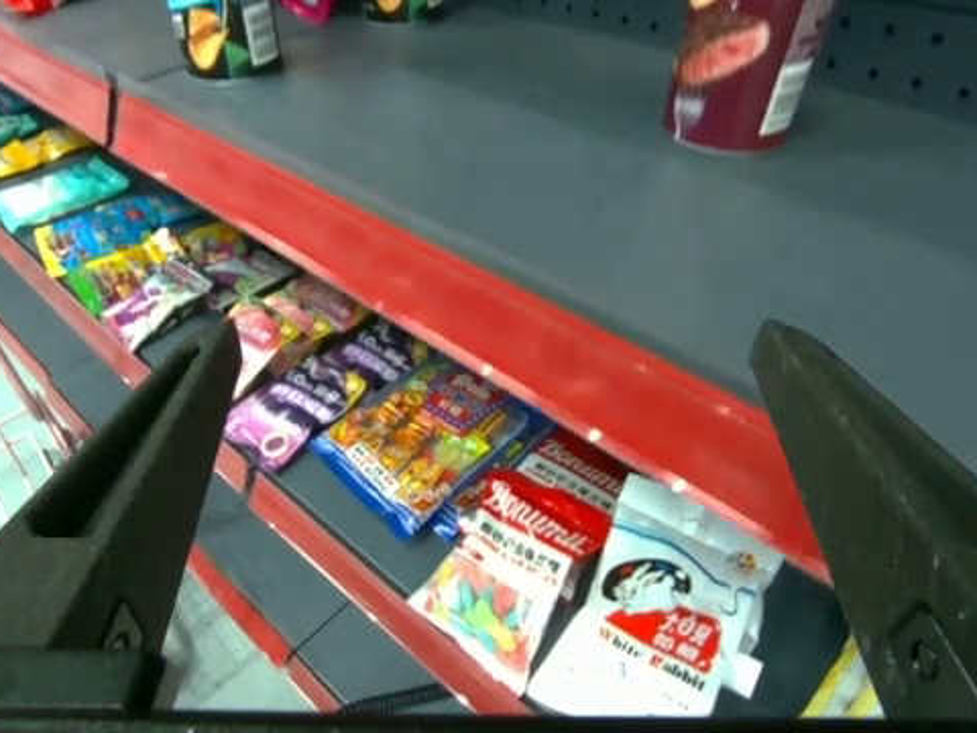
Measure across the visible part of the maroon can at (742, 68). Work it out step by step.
Physical span ≈ 6.1 cm
Endpoints: (679, 55), (804, 82)
Apparent span = sqrt((804 - 679)^2 + (82 - 55)^2) = 128 px
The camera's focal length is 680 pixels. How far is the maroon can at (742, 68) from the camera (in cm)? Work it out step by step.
Depth = focal length * physical span / apparent span = 680 * 6.1 / 128 = 32.4 cm
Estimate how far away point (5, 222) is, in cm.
106.0
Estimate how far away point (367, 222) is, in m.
0.32
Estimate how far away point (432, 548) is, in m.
0.64
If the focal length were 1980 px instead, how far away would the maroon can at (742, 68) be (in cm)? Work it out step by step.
Depth = focal length * physical span / apparent span = 1980 * 6.1 / 128 = 94.4 cm
